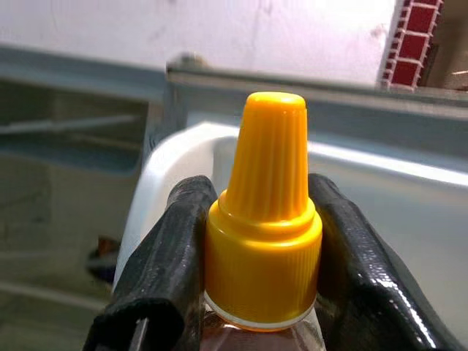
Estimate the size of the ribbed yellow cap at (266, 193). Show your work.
Physical span ≈ 5.5 cm
Opposite edges: (258, 330), (273, 92)
Span in the image = √((273 − 258)² + (330 − 92)²) = 238 px
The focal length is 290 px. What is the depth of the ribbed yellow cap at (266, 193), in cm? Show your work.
Distance from the camera = focal length × physical span ÷ span in the image = 290 × 5.5 ÷ 238 = 6.7 cm
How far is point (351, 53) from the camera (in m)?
0.58
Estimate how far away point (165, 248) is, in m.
0.06
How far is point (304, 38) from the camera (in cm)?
58.5
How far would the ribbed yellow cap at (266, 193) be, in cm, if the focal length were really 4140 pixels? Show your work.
Distance from the camera = focal length × physical span ÷ span in the image = 4140 × 5.5 ÷ 238 = 95.7 cm
